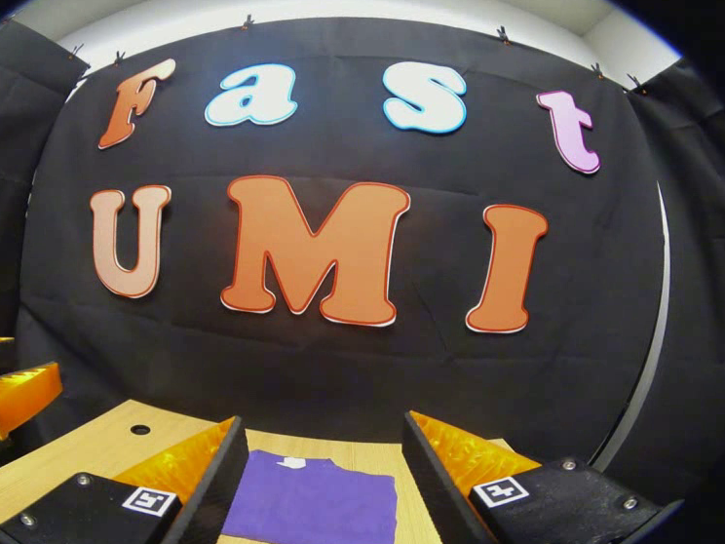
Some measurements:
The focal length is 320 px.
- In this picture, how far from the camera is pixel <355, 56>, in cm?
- around 56.2 cm
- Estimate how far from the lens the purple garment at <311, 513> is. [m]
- around 0.373 m
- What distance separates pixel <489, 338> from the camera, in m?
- around 0.637 m
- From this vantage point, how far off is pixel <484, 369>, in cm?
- around 65.1 cm
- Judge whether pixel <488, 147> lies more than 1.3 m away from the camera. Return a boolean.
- false
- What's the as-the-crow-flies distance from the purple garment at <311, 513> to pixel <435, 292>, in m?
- around 0.521 m
